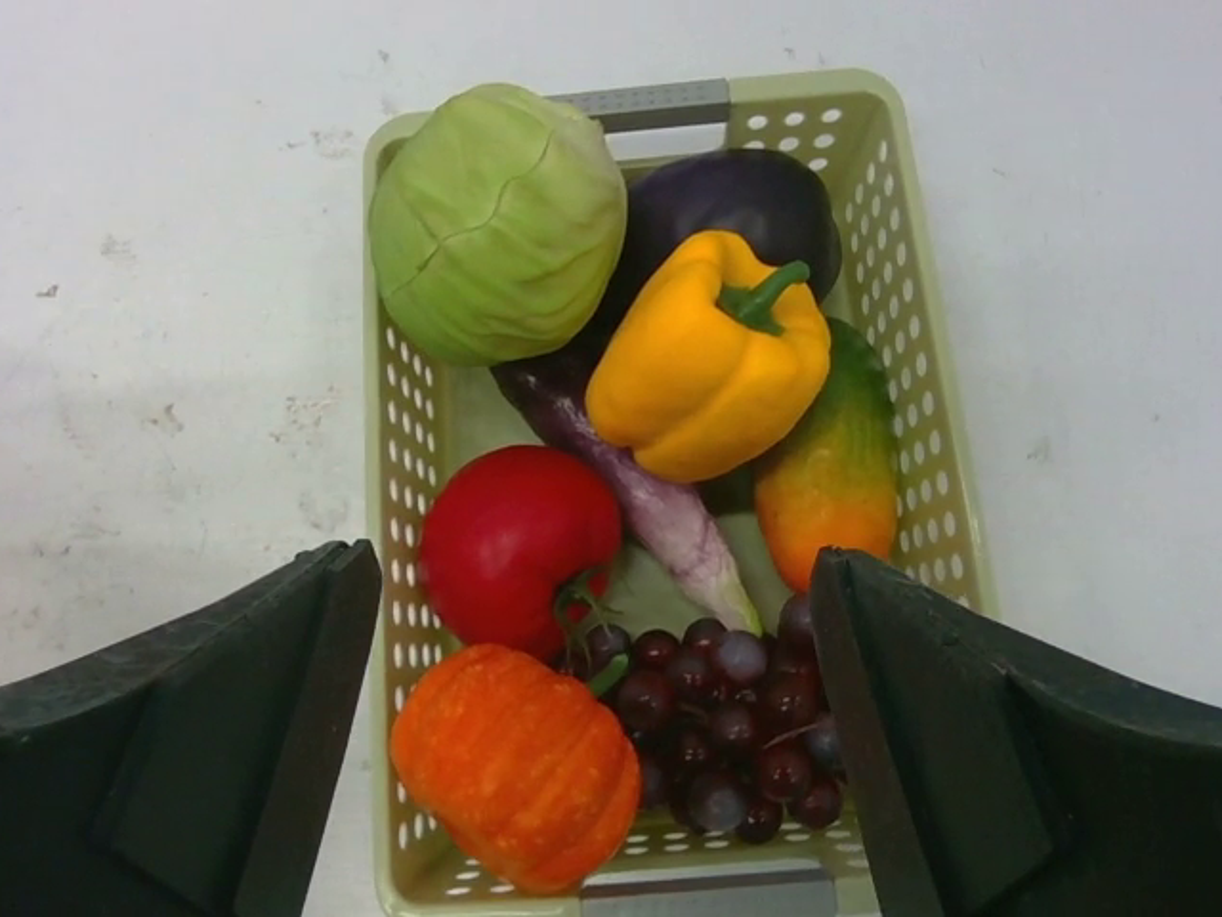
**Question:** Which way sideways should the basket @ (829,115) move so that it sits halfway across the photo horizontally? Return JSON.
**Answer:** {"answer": "left"}

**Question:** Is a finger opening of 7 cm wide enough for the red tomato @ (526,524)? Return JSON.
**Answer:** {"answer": true}

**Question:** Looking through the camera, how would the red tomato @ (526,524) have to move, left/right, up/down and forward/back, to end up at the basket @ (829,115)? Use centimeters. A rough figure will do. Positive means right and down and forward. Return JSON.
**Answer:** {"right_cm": 12, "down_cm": -16, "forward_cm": 4}

